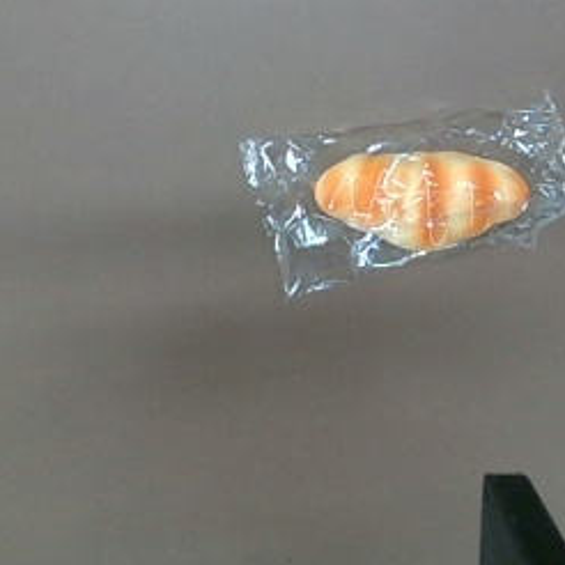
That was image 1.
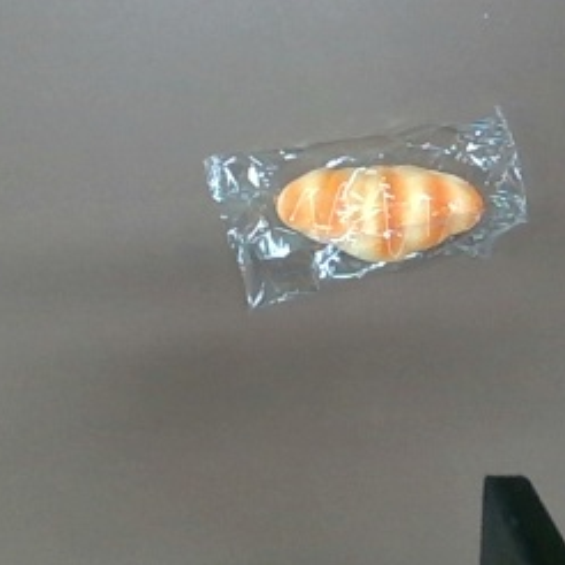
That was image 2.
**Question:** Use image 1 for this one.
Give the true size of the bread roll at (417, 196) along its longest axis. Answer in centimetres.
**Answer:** 12.9

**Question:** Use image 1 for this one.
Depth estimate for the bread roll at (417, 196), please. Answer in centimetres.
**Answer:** 53.8

